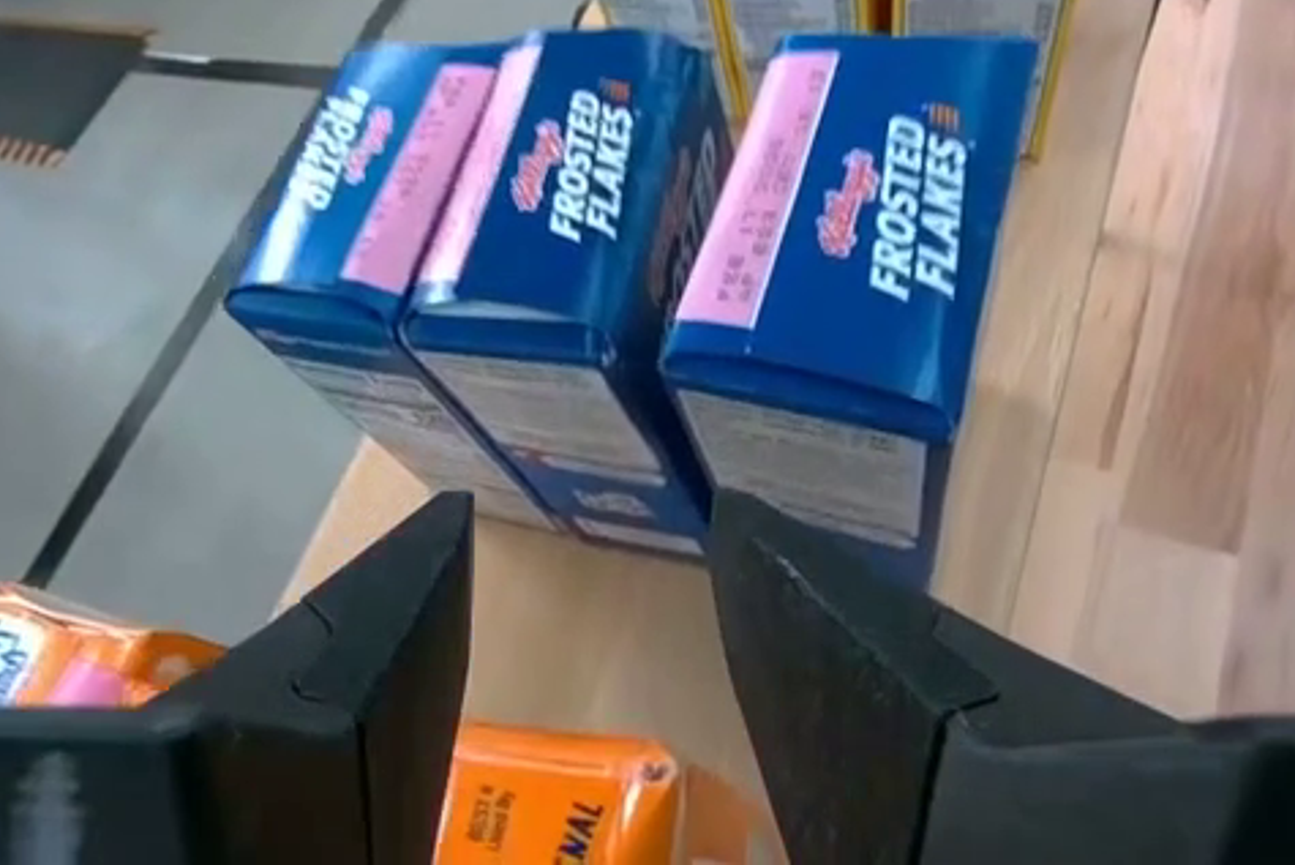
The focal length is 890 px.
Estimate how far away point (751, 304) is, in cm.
13.2
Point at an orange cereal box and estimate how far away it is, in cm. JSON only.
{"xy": [42, 656], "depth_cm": 14.8}
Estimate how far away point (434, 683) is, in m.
0.080
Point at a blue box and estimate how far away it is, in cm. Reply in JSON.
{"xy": [320, 290], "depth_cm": 16.3}
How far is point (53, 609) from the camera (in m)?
0.156
